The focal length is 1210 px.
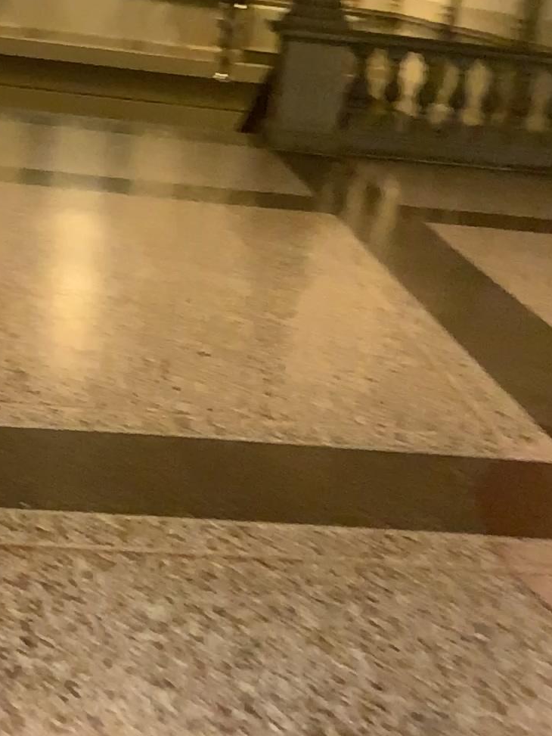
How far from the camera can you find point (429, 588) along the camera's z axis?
2.86 meters

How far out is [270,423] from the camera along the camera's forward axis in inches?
145

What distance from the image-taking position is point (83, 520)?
9.74 ft

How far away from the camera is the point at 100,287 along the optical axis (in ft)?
16.0

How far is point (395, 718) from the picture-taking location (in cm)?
231

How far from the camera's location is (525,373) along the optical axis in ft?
15.2

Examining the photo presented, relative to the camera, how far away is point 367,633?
2612 mm

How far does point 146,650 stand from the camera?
7.91 ft

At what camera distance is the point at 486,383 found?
4.44 meters
